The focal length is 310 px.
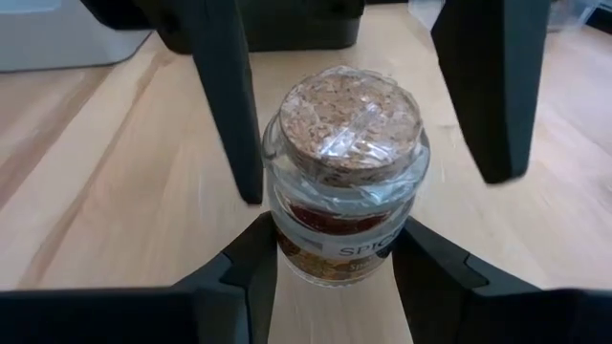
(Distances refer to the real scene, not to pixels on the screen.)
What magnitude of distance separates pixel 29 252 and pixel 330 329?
0.157m

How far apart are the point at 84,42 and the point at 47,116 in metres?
0.095

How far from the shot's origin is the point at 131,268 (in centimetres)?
14.8

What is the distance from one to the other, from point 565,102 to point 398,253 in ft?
0.800

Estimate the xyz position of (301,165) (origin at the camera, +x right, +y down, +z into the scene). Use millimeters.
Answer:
(-1, -2, 69)

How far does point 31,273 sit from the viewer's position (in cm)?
14.7

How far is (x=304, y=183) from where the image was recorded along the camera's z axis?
7.1 centimetres

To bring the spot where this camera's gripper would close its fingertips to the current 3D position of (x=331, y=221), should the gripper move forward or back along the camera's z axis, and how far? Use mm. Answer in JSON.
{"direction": "back", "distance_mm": 37}

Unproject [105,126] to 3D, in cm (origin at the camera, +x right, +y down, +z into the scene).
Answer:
(-15.8, -3.7, 23.9)

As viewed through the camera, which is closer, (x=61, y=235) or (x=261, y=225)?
(x=261, y=225)

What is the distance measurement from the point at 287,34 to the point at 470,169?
0.751 feet

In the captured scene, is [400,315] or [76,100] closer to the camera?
[400,315]

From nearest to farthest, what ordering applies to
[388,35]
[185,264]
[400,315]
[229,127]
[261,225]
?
[229,127] < [261,225] < [400,315] < [185,264] < [388,35]

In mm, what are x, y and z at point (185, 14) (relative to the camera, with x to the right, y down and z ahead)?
(-29, -38, 73)

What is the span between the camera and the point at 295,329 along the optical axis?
12.5cm

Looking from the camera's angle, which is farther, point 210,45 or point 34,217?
point 34,217

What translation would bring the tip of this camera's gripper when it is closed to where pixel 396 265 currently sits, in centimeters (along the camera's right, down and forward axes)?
(1.8, 1.1, -1.2)

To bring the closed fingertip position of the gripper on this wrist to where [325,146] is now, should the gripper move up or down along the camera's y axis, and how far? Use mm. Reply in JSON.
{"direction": "up", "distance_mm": 24}

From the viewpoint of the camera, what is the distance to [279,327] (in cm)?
12.6

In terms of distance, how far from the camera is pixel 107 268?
14.8cm

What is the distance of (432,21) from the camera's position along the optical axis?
36.2cm

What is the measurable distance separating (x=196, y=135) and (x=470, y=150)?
191 millimetres

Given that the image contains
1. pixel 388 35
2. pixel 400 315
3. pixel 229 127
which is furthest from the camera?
pixel 388 35

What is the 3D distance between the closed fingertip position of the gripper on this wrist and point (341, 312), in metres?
0.045

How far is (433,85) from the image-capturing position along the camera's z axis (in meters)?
0.270

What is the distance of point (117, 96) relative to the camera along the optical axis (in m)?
0.275

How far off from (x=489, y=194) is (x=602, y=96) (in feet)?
0.554
